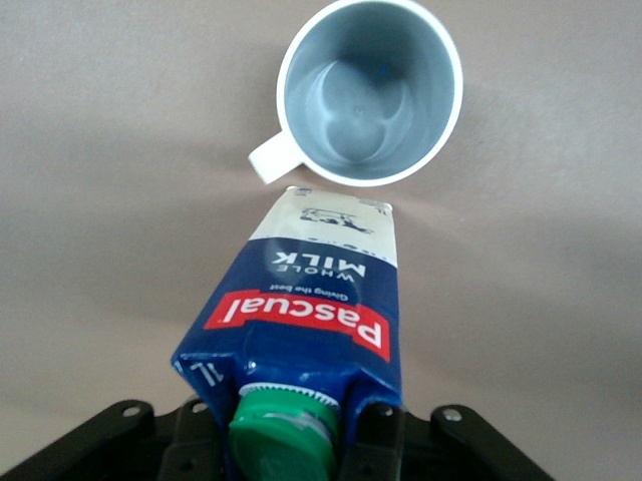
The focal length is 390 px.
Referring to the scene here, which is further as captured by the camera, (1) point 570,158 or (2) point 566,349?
(2) point 566,349

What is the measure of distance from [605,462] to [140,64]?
467 mm

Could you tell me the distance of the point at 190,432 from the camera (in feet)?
0.323

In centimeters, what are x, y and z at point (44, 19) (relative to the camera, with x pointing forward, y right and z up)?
(25.4, -18.3, 14.8)

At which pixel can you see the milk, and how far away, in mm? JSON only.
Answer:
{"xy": [312, 312], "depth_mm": 118}

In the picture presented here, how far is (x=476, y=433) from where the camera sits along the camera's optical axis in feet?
0.341

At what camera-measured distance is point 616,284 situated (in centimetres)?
27.9

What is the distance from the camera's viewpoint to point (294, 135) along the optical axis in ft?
0.588

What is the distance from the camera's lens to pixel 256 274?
5.39 inches

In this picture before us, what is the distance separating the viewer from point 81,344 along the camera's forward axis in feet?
1.029

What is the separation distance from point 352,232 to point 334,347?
0.248 ft

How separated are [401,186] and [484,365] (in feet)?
0.506

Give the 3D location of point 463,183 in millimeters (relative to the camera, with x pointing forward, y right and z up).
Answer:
(266, 96, 42)

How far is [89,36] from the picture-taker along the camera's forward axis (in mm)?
255

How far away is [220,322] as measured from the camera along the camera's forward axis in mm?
115

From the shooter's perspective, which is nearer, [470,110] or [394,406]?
[394,406]

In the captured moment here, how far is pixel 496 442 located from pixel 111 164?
284mm

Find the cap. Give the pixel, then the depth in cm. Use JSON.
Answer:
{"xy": [286, 441], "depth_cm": 9.7}

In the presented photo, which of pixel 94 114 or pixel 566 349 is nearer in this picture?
pixel 94 114
